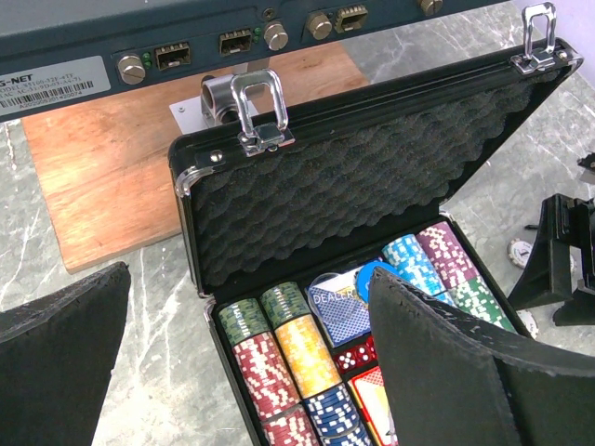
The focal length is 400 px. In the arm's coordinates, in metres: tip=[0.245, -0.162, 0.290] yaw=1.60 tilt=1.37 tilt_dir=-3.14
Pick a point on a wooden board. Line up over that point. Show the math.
Wooden board: at (99, 139)
Going straight down, the gripper lands at: (223, 368)
Gap right in the image ≈ -0.162 m
Gap up in the image ≈ 0.258 m
Image right, in the arm's axes = (cos(yaw), sin(yaw)) = (cos(1.60), sin(1.60)) = (-0.029, 1.000)
Image up, in the arm's axes = (-sin(yaw), cos(yaw)) = (-1.000, -0.029)
Move = gap right × image right + gap up × image up = -0.162 × (-0.029, 1.000) + 0.258 × (-1.000, -0.029) = (-0.253, -0.169) m
Target = tip + move = (0.245, -0.162) + (-0.253, -0.169) = (-0.008, -0.331) m
Length of the move = √((-0.253)² + (-0.169)²) = 0.304 m
Lined up to begin with (within 0.02 m)? 0.304 ≥ 0.02, so no
